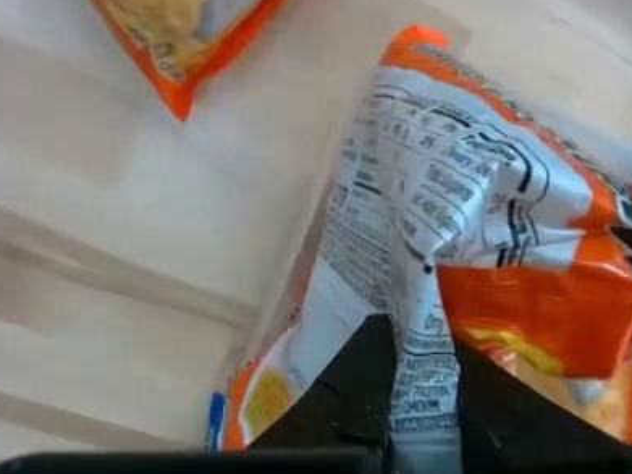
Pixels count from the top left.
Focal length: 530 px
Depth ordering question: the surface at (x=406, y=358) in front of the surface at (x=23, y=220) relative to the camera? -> Yep
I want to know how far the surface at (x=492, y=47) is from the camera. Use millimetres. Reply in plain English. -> In camera coordinates, the surface at (x=492, y=47) has a depth of 225 millimetres.
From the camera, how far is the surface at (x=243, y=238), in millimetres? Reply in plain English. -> The surface at (x=243, y=238) has a depth from the camera of 258 millimetres.
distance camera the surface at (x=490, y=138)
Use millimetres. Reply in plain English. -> In this image, the depth of the surface at (x=490, y=138) is roughly 97 millimetres.
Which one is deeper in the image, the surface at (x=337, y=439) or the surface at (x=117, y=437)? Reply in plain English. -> Of the pair the surface at (x=117, y=437) and the surface at (x=337, y=439), the one farther out is the surface at (x=117, y=437).
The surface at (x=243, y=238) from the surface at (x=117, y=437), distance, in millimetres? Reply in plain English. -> The surface at (x=117, y=437) lies at a distance from the surface at (x=243, y=238) of about 144 millimetres.
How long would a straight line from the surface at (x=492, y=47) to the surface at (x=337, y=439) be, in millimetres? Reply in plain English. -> The direct distance between the surface at (x=492, y=47) and the surface at (x=337, y=439) works out to 210 millimetres.
